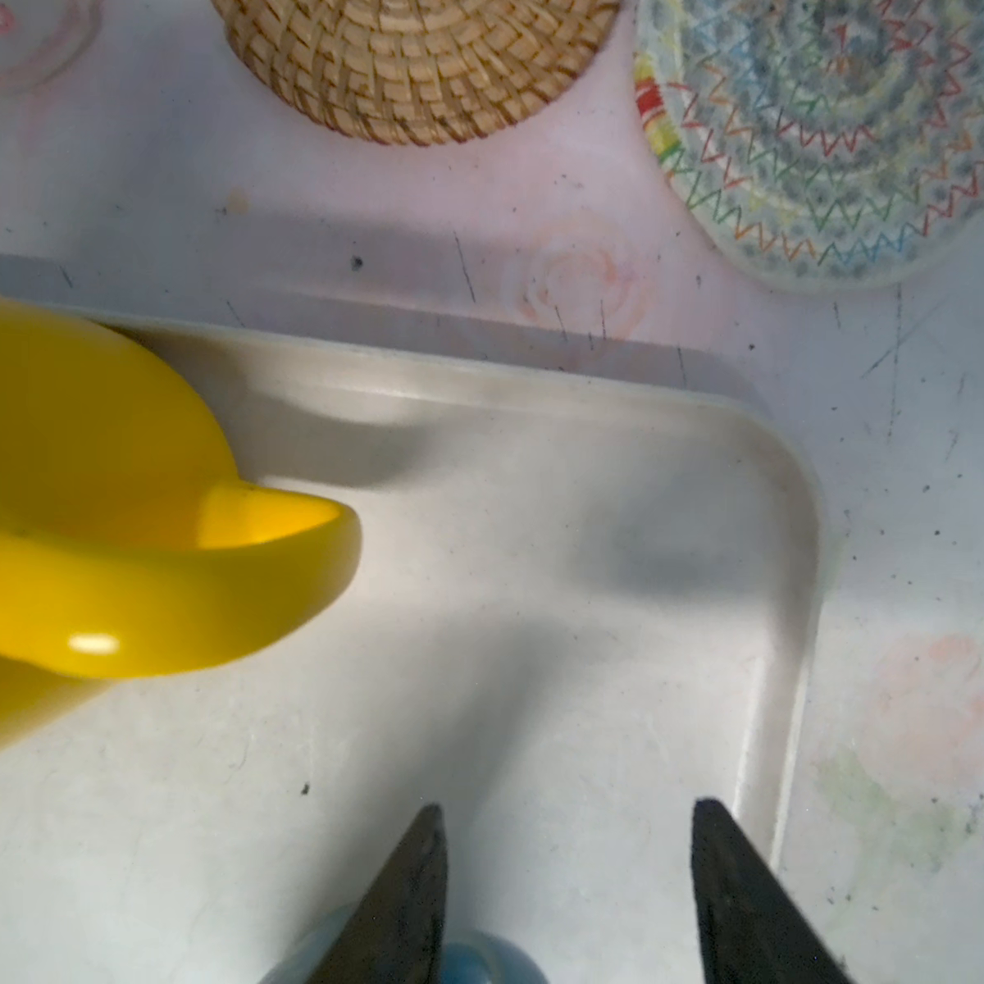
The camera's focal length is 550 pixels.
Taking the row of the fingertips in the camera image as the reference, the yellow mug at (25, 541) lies above it.
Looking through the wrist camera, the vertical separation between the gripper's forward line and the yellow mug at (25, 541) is 2.2 inches up.
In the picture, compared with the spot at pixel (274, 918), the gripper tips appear higher.
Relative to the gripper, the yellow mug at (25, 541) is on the left.
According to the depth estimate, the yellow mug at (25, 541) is 2.5 inches from the camera.
